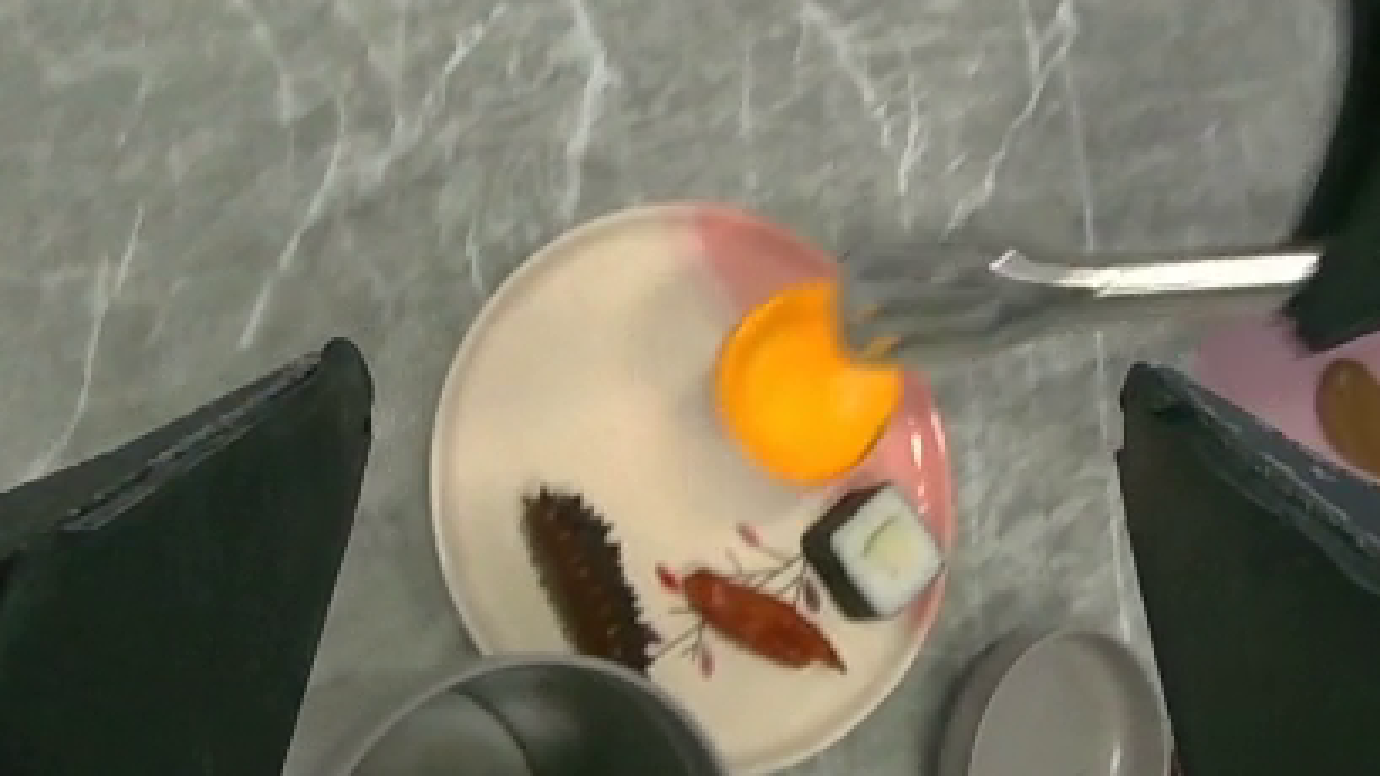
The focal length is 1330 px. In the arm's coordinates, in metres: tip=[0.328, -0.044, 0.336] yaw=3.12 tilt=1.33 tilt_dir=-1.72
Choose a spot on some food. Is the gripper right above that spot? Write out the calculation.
Food: at (875, 551)
Spot straight below the gripper: (294, 647)
Gap right in the image ≈ 0.195 m
Gap up in the image ≈ 0.045 m
Image right, in the arm's axes = (cos(yaw), sin(yaw)) = (cos(3.12), sin(3.12)) = (-1.000, 0.022)
Image up, in the arm's axes = (-sin(yaw), cos(yaw)) = (-0.022, -1.000)
Move = gap right × image right + gap up × image up = 0.195 × (-1.000, 0.022) + 0.045 × (-0.022, -1.000) = (-0.196, -0.041) m
Goal = tip + move = (0.328, -0.044) + (-0.196, -0.041) = (0.132, -0.085) m
Distance to move = √((-0.196)² + (-0.041)²) = 0.200 m
Lined up (within 0.02 m)? 0.200 ≥ 0.02, so no
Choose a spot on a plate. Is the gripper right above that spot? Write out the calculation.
Plate: at (582, 372)
Spot straight below the gripper: (294, 647)
Gap right in the image ≈ 0.083 m
Gap up in the image ≈ 0.101 m
Image right, in the arm's axes = (cos(yaw), sin(yaw)) = (cos(3.12), sin(3.12)) = (-1.000, 0.022)
Image up, in the arm's axes = (-sin(yaw), cos(yaw)) = (-0.022, -1.000)
Move = gap right × image right + gap up × image up = 0.083 × (-1.000, 0.022) + 0.101 × (-0.022, -1.000) = (-0.085, -0.099) m
Goal = tip + move = (0.328, -0.044) + (-0.085, -0.099) = (0.243, -0.143) m
Distance to move = √((-0.085)² + (-0.099)²) = 0.130 m
Lined up (within 0.02 m)? 0.130 ≥ 0.02, so no
